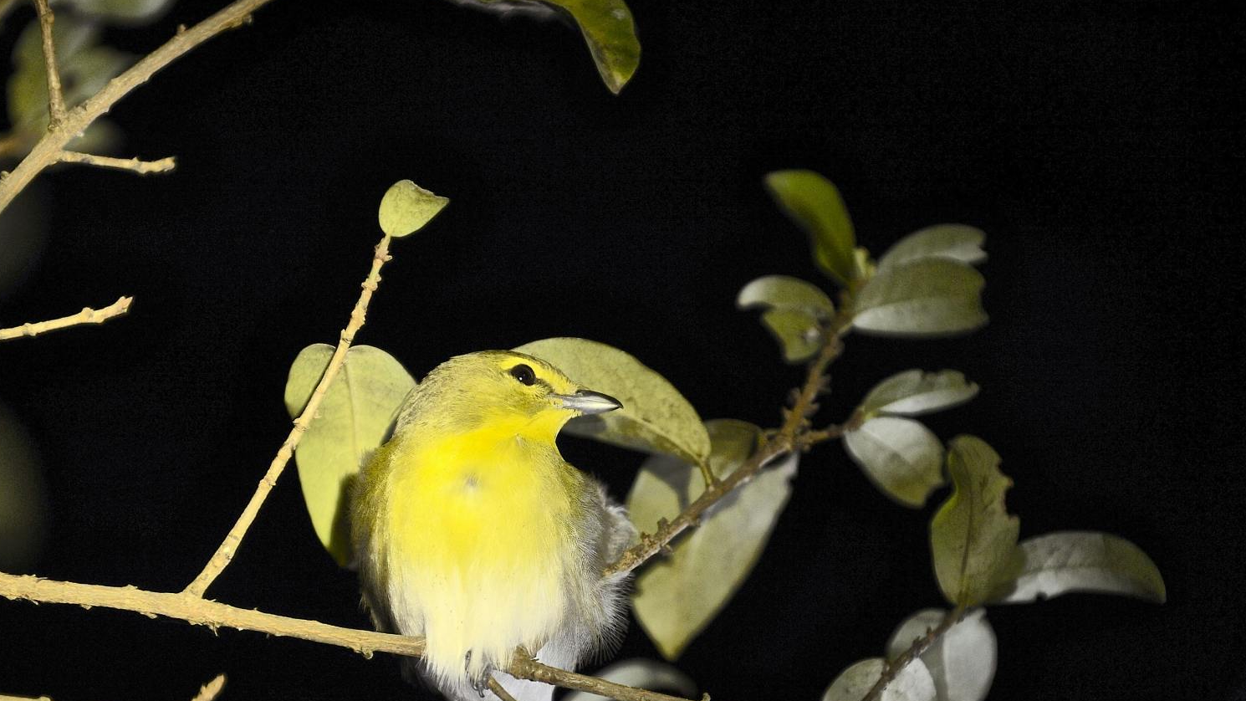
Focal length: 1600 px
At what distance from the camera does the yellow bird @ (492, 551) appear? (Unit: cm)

Close to 32.5 cm.

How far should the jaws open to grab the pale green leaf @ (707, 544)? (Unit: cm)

3.2 cm, roughly.

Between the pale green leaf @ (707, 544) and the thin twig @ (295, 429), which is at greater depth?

The pale green leaf, I'd say.

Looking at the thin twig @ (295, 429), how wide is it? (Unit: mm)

Close to 3 mm.

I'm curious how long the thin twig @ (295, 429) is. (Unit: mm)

I'd say 71 mm.

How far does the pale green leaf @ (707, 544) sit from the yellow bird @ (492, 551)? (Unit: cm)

approx 5.6 cm

